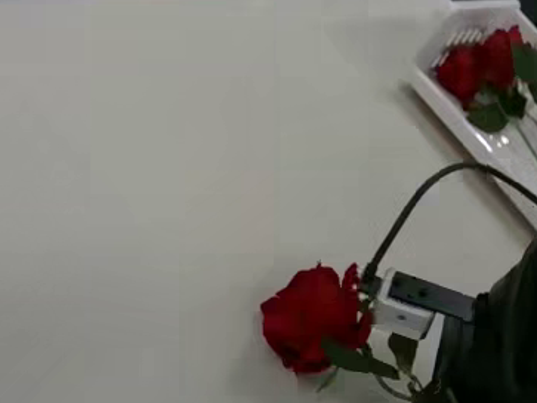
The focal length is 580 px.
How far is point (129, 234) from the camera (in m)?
0.435
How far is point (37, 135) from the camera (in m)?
0.439
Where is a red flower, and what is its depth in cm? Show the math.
Position in the image: (296, 323)
Endpoints: (263, 334), (360, 305)
Size in the image = sqrt((360 - 263)^2 + (334 - 305)^2) = 101 px
Real size ≈ 7.6 cm
Depth = focal length * real size / size in the image = 580 * 7.6 / 101 = 43.6 cm
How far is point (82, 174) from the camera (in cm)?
44.1
